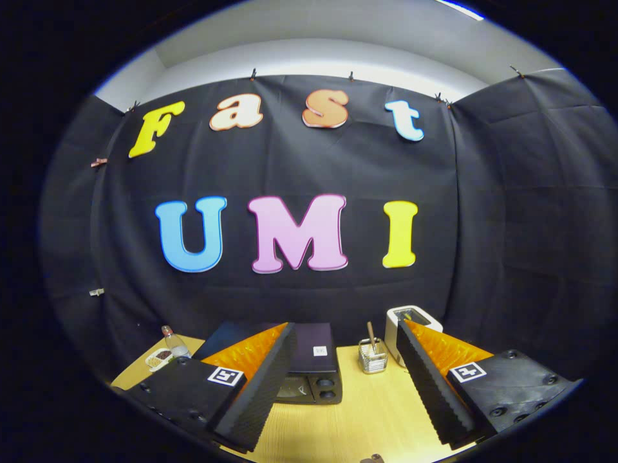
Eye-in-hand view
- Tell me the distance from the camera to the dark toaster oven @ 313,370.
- Roughly 0.317 meters
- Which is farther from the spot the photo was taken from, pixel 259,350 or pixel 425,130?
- Pixel 425,130
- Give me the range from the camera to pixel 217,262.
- Roughly 0.743 meters
